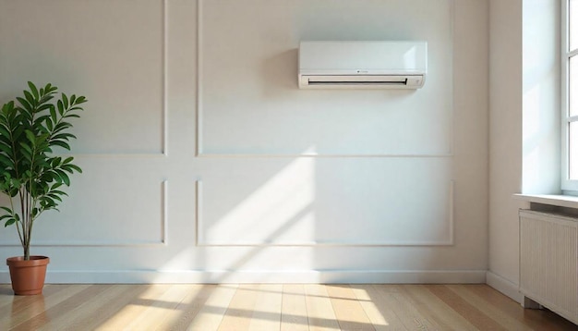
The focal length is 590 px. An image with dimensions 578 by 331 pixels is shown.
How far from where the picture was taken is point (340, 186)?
436 cm

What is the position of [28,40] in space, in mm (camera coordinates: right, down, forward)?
(-1912, -917, 4355)

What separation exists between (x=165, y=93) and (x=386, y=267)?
205cm

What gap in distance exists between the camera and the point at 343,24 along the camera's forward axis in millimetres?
4348

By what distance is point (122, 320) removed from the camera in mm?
3246

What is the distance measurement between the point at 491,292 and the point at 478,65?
1629 mm

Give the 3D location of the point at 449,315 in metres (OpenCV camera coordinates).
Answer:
(0.91, 0.85, 3.36)

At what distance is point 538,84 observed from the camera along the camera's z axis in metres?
3.70

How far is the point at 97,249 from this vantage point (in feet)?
14.2

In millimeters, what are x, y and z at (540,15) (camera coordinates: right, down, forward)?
(1573, -938, 3715)

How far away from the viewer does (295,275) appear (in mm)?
4316

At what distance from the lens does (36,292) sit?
395cm

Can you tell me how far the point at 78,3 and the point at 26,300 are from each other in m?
2.13

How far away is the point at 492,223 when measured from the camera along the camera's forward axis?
14.0 ft

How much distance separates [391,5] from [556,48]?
1.20 metres

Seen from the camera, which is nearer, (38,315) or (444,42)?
(38,315)

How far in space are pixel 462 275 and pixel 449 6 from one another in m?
1.97

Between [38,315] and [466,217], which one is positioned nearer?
[38,315]

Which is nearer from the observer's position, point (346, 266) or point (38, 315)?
point (38, 315)

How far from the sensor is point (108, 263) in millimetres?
4328

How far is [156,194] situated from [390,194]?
1711mm
